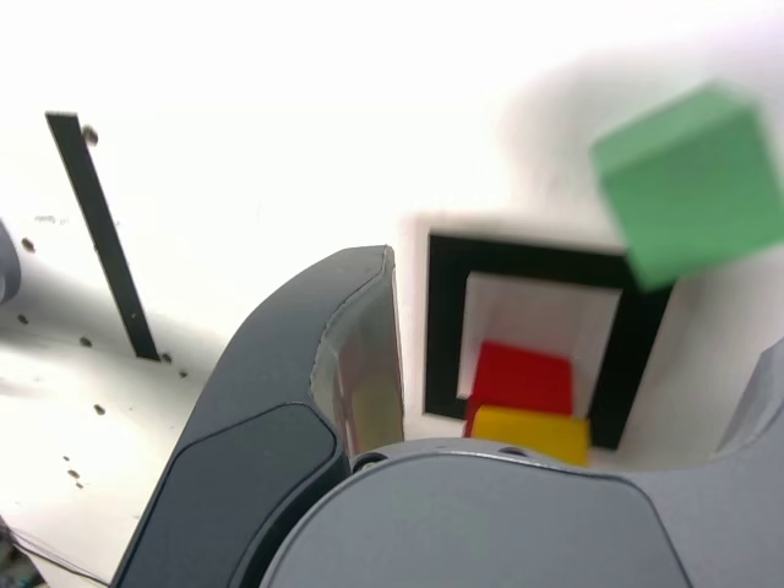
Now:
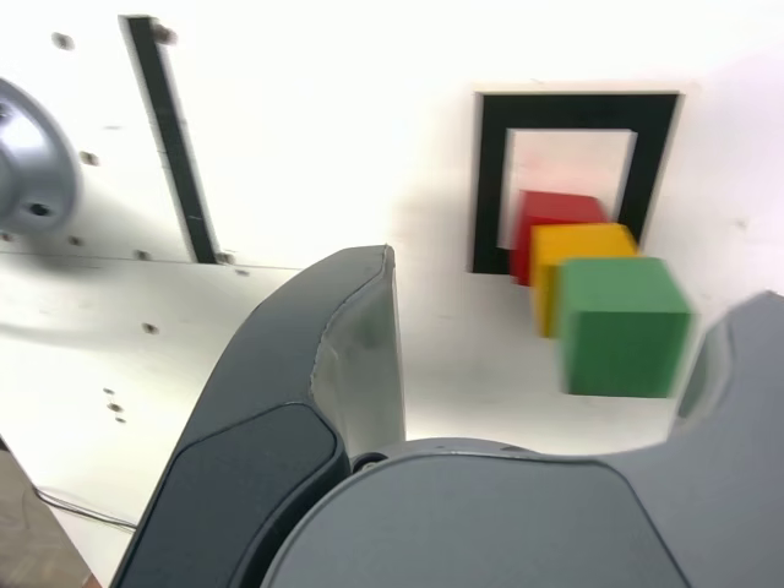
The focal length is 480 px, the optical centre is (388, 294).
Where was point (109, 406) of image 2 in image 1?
[69, 471]
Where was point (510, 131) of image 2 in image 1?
[471, 275]
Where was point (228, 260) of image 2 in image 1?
[167, 359]
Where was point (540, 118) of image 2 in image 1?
[502, 265]
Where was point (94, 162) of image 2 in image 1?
[33, 249]
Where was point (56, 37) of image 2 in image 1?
out of view
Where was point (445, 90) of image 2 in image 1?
[387, 222]
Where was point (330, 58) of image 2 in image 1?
[257, 174]
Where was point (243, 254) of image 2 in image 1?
[181, 356]
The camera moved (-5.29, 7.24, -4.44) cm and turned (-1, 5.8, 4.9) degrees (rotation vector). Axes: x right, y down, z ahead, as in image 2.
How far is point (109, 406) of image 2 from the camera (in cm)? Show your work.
Match in image 1: (69, 471)
Lens distortion: small
With the camera's turn undone = (69, 471) rotated by (1, -5.8, -4.9) degrees = (14, 505)
Shift in y = 505 - 406 = 99 px
Pixels from centre = 505 - 294 = 211 px
Depth = (focal length * move down - pixels from centre * move ahead) / shift = (480 * 7.24 - 211 * (-4.44)) / 99 = (3475.2 - (-936.84)) / 99 = 4412.04 / 99 = 44.6 cm
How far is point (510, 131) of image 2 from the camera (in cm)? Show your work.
Match in image 1: (471, 275)
Lens distortion: small
With the camera's turn undone = (471, 275) rotated by (1, -5.8, -4.9) degrees = (420, 262)
Shift in y = 262 - 131 = 131 px
Pixels from centre = 262 - 294 = -32 px
Depth = (focal length * move down - pixels from centre * move ahead) / shift = (480 * 7.24 - (-32) * (-4.44)) / 131 = (3475.2 - 142.08) / 131 = 3333.12 / 131 = 25.4 cm
